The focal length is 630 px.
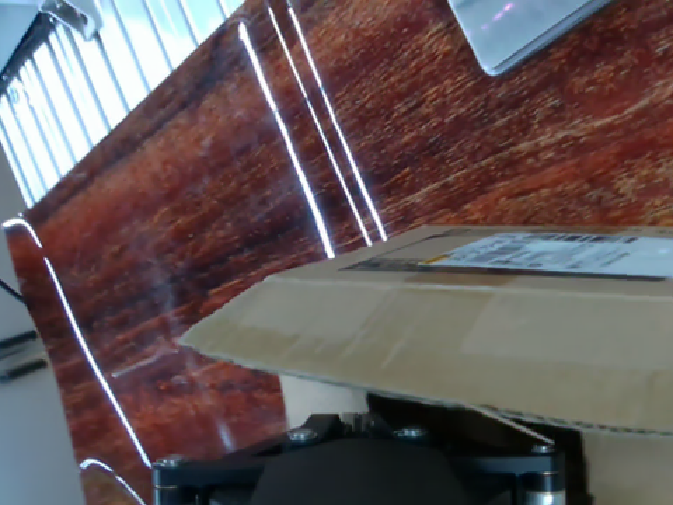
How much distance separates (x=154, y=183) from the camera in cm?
59.4

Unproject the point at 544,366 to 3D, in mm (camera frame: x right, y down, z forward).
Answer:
(61, 33, 183)

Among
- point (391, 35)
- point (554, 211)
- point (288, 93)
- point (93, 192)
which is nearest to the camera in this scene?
point (554, 211)

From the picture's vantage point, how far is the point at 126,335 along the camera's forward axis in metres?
0.70

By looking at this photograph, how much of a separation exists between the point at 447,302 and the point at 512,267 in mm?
43

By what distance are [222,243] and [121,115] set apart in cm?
16.3

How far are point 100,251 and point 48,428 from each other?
1450mm

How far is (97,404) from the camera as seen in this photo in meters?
0.79

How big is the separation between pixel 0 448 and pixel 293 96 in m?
1.77

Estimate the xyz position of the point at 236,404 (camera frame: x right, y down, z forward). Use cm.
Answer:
(-9.4, 14.3, 59.9)

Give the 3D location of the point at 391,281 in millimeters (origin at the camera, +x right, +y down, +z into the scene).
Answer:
(23, 12, 258)

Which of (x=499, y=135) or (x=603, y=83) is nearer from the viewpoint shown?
(x=603, y=83)

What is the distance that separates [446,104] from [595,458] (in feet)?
0.77

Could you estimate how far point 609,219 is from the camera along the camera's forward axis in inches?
13.11

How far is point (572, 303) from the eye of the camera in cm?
20.0

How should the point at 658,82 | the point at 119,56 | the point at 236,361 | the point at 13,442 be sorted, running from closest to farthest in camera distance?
the point at 236,361 < the point at 658,82 < the point at 119,56 < the point at 13,442

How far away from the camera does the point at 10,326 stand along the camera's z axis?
6.210 feet

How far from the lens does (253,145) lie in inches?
19.55

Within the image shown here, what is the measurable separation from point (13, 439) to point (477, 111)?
74.41 inches

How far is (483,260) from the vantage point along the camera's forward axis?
0.28 meters

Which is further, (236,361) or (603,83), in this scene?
(603,83)

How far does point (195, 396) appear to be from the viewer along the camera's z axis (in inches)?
25.22

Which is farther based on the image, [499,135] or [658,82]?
[499,135]
